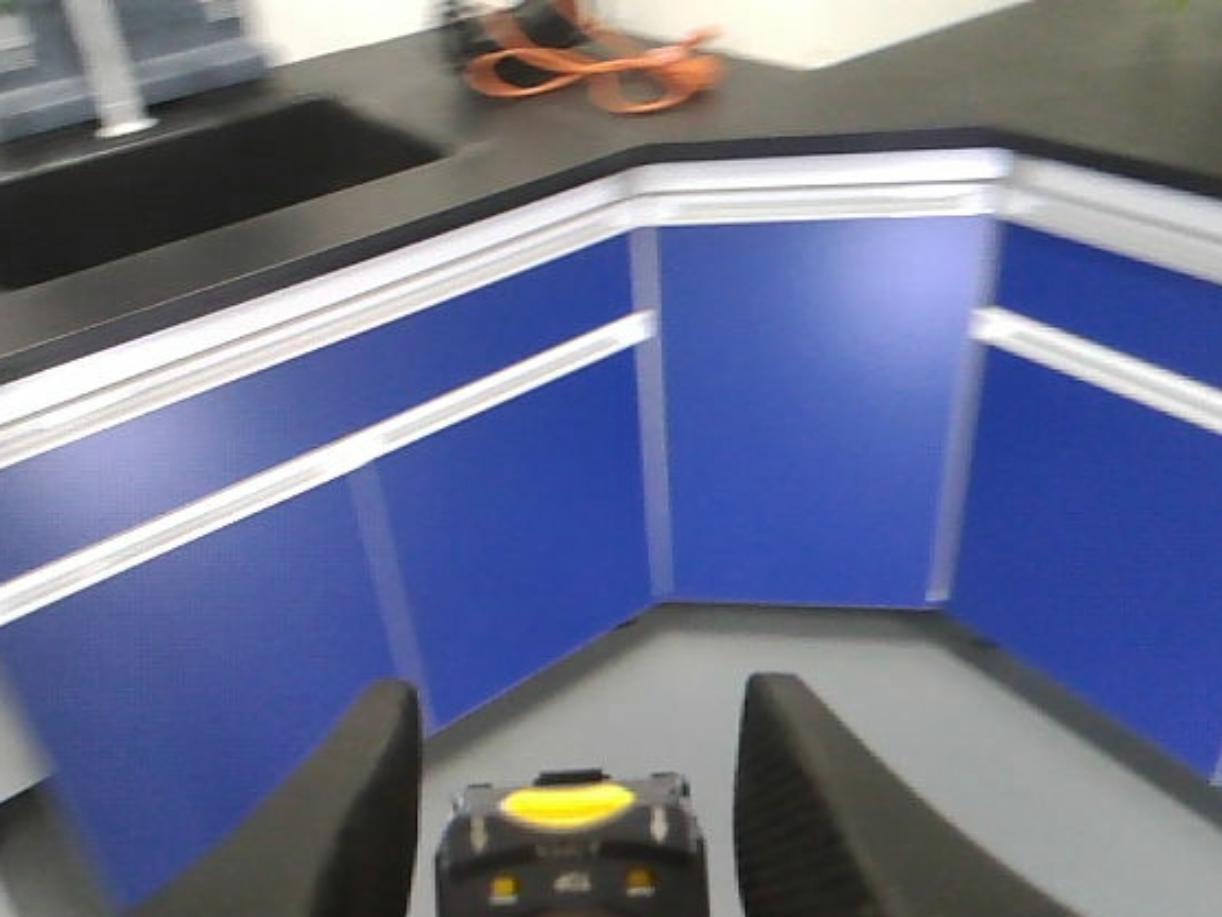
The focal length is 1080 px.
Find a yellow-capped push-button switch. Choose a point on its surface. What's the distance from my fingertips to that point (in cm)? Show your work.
Where the fingertips would meet: at (589, 751), depth ≈ 12.0 cm
Yellow-capped push-button switch: at (561, 808), depth ≈ 11.8 cm
Forward = object depth - fingertip depth = 11.8 - 12.0 = -0.2 cm
Right of the fingertips ≈ -0.3 cm
Down from the fingertips ≈ 0.5 cm
Distance = sqrt(forward^2 + right^2 + down^2) = sqrt((-0.2)^2 + (-0.3)^2 + 0.5^2) = 0.6 cm
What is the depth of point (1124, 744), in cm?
140.4
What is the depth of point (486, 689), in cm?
142.5
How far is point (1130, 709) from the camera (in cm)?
130.4
